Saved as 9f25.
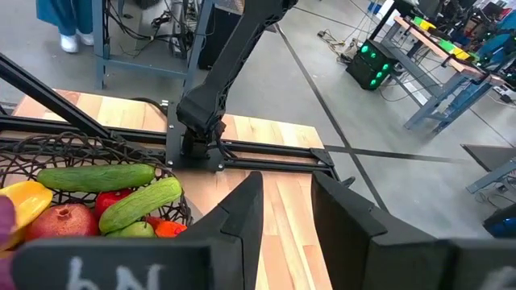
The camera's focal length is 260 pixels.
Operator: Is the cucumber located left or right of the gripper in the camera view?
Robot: Left.
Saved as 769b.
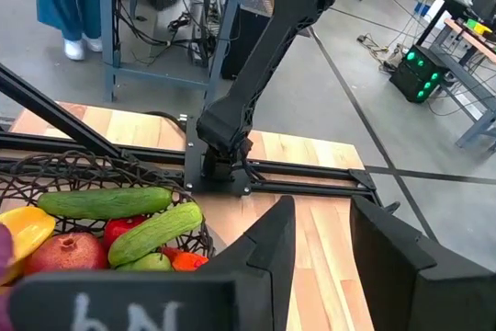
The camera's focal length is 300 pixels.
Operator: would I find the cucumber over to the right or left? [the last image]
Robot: Left.
